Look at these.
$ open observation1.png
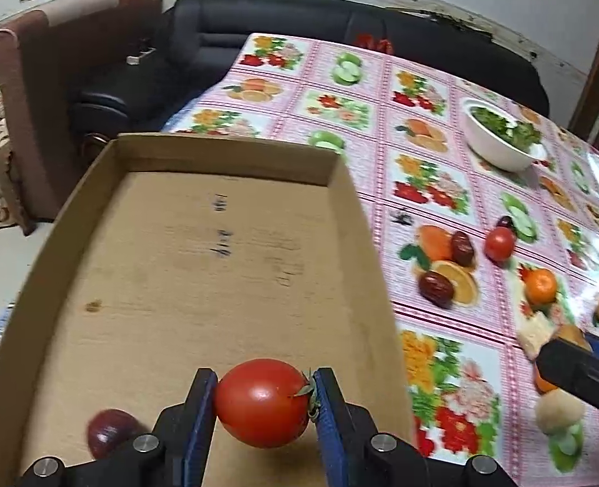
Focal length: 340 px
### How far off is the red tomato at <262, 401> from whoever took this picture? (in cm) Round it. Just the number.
9

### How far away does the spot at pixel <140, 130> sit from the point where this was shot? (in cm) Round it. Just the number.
110

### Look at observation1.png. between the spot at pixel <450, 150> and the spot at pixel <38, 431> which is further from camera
spot at pixel <450, 150>

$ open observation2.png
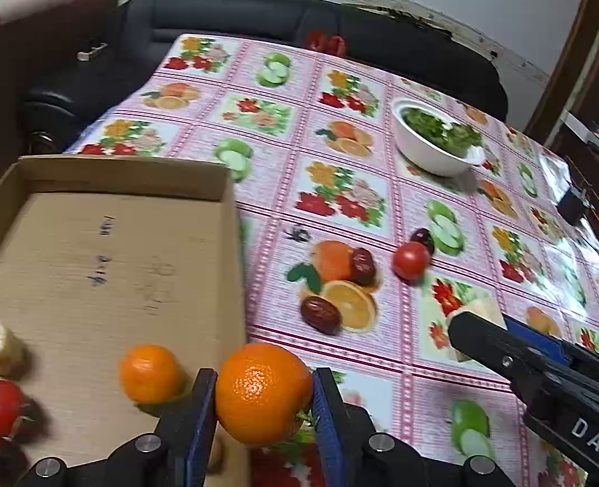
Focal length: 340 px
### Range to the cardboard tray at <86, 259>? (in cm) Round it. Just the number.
22

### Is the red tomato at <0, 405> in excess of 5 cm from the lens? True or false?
true

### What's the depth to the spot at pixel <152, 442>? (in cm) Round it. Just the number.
7

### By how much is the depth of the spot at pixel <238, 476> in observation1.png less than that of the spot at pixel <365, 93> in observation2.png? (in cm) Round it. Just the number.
38

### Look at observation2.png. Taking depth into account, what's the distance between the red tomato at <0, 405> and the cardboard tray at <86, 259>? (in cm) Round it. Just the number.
13

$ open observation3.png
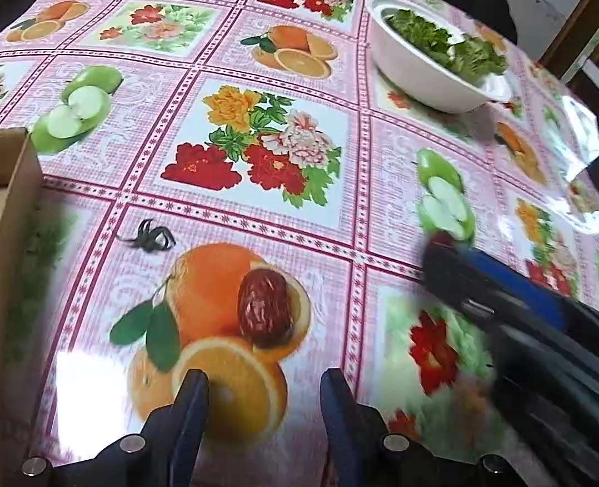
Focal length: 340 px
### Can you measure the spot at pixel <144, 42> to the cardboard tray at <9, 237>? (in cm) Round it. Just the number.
20

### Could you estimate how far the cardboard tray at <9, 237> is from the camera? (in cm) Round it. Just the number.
10

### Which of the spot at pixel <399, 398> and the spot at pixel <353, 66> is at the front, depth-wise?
spot at pixel <399, 398>

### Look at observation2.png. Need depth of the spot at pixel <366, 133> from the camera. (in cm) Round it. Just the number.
47

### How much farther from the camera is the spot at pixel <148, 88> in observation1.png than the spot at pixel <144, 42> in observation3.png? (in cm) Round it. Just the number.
93

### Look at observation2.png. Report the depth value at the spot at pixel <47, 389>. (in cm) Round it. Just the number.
15

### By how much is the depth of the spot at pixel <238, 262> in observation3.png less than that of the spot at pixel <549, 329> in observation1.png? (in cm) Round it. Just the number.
6

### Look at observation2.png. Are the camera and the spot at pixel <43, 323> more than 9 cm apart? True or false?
true

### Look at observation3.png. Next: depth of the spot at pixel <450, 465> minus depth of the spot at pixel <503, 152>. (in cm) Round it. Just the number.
-21

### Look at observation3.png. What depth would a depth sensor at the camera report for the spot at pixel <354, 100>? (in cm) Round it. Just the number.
24

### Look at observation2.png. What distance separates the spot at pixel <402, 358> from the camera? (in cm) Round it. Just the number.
24

